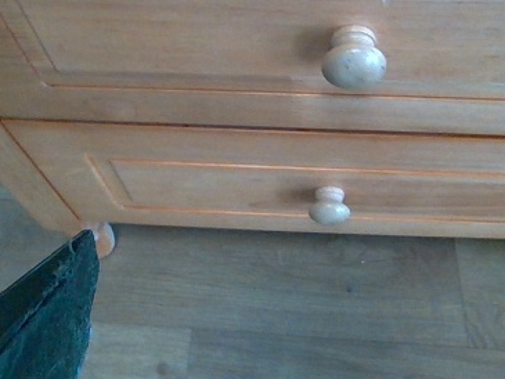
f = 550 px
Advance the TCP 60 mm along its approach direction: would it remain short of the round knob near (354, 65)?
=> Yes.
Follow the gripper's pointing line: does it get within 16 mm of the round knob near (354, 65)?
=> No.
